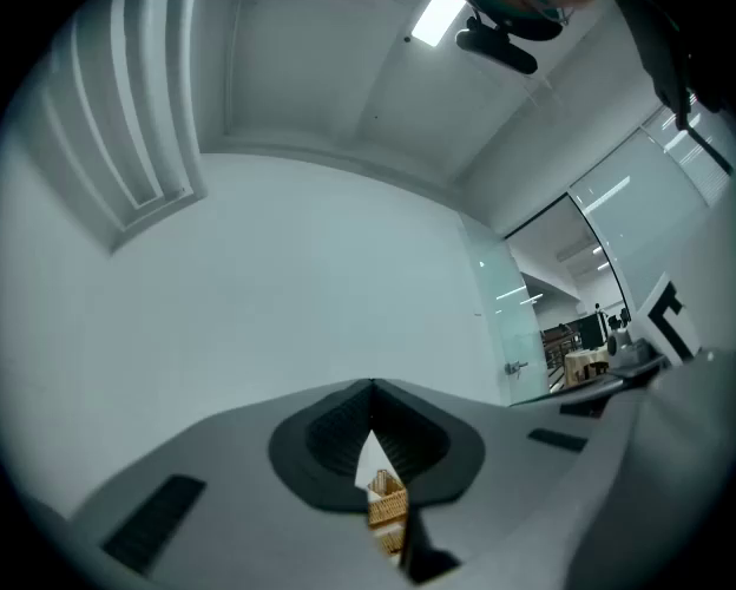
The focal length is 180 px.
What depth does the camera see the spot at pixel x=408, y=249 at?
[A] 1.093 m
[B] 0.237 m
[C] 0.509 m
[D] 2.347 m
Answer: A
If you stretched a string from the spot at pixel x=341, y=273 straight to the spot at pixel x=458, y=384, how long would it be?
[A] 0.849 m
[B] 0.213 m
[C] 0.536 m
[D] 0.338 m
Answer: A
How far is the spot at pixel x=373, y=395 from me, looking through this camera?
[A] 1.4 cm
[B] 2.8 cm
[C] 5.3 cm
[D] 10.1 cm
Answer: D
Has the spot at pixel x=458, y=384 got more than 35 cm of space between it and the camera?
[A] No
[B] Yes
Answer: B
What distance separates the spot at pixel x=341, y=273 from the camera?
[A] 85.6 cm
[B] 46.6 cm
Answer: A
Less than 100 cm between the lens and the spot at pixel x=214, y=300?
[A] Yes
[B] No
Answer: A
